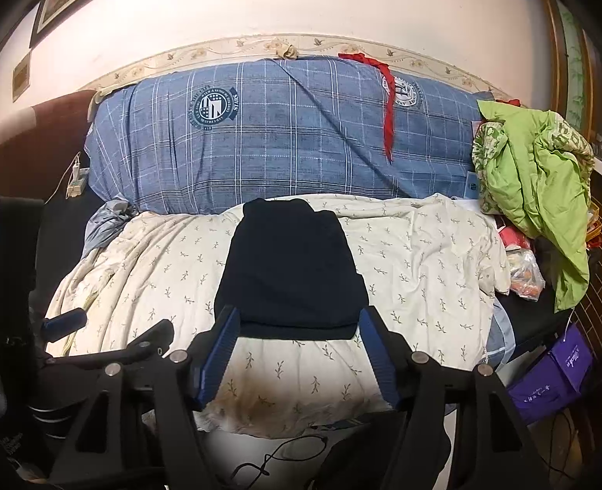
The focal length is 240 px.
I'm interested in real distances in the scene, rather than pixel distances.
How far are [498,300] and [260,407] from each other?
1.740 ft

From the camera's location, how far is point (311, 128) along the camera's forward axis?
2.081 ft

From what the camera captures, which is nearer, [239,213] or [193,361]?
[193,361]

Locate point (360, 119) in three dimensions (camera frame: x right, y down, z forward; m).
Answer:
(0.179, -0.377, 0.631)

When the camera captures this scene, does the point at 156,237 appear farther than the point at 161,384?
Yes

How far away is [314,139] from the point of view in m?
0.644

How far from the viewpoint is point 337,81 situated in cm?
60.0

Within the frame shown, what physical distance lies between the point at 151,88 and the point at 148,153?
24.2 cm

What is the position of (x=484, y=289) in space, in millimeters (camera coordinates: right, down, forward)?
(390, 92, 391)

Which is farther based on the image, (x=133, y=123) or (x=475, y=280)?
(x=133, y=123)

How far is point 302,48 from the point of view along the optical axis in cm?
70.8

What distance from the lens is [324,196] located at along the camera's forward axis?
2.219 feet

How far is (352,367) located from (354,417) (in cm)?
11.4

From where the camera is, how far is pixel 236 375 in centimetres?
30.7

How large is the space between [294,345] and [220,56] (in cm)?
102.6

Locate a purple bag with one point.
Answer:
(554, 377)

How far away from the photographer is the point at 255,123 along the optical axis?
622 millimetres

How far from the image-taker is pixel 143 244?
512 mm
